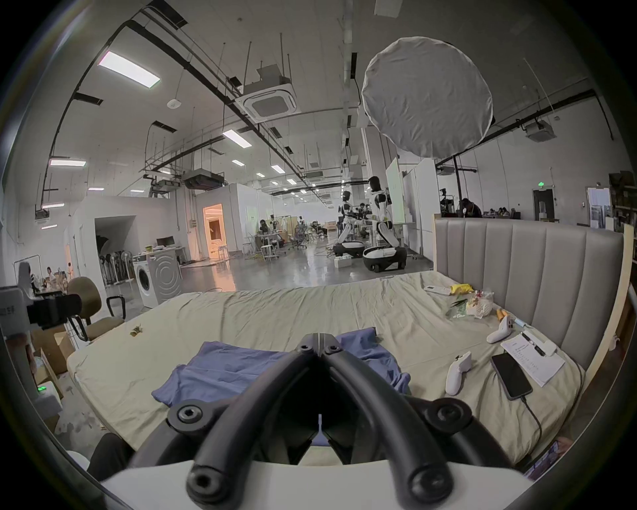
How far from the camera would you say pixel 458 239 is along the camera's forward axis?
81.2 centimetres

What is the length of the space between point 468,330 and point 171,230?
349.00 inches

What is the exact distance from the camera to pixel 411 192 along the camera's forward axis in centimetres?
353.3

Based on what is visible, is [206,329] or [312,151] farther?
[312,151]

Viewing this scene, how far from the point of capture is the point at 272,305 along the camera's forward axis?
0.956 meters

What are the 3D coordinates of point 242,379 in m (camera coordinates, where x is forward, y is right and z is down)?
(0.425, -0.214, 0.345)

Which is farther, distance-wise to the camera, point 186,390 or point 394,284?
point 394,284

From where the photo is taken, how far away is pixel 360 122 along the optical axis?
4186 millimetres

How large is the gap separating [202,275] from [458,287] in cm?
538.0

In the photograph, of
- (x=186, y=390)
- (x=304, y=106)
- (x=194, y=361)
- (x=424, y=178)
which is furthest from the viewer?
(x=304, y=106)

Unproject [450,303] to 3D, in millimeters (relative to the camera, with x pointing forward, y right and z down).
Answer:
(661, 559, 206)

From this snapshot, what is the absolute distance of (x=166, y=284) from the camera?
85.56 inches

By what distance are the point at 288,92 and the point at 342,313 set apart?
11.583 ft

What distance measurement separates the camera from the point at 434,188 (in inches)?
91.55

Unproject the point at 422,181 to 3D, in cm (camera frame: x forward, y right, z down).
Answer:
(277.5, 178.8, -127.6)

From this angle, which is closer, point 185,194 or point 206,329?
point 206,329

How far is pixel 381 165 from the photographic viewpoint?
18.227ft

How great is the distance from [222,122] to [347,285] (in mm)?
6862

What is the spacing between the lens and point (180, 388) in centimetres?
34.7

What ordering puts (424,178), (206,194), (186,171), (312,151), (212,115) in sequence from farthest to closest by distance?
(312,151), (206,194), (186,171), (212,115), (424,178)

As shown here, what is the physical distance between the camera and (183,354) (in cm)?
51.0

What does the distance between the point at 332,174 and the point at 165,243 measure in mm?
7531

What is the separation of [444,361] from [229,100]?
4.473m
